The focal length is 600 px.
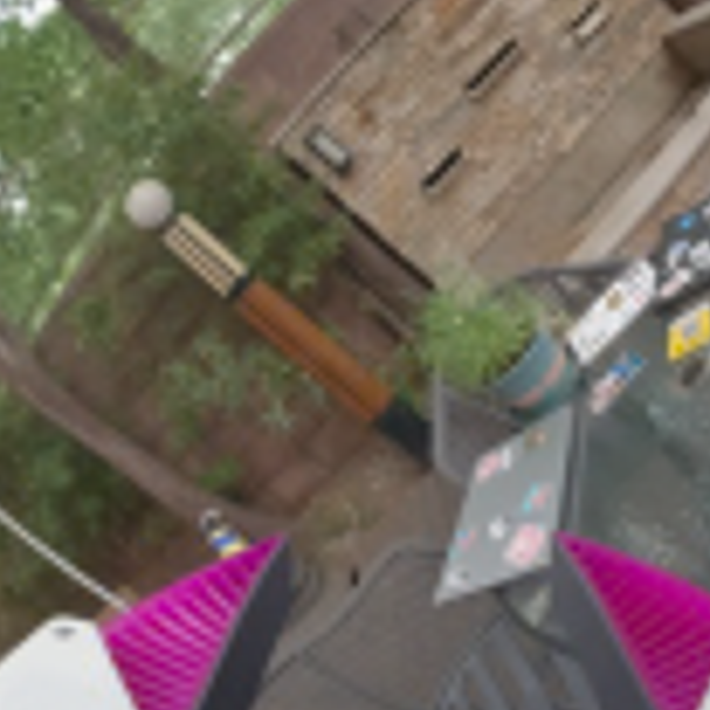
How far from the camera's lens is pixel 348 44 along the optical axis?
3638mm

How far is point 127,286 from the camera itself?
3433 millimetres

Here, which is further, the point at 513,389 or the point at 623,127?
the point at 623,127

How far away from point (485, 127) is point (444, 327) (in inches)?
120.09

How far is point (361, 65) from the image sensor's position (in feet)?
11.636

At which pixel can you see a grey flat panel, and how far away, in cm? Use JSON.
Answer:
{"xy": [520, 492], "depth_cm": 87.4}

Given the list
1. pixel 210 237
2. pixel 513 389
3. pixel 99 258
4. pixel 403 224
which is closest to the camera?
pixel 513 389

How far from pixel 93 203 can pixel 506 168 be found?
260.2cm

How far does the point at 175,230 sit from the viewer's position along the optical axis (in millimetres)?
2892

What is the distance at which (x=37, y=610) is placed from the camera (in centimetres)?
367.2

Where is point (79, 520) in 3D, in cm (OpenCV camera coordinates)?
(-186.8, 112.9, 364.2)

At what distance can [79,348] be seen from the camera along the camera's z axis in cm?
353.6

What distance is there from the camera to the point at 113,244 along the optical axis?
3333mm

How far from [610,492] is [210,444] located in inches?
140.32

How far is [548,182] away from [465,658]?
3253mm

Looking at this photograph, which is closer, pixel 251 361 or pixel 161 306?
pixel 251 361

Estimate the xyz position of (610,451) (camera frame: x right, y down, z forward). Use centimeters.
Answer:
(35.3, 14.1, 78.5)

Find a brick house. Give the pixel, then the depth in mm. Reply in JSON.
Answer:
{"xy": [506, 24], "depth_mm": 3423}

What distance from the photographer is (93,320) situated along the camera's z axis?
3485 mm
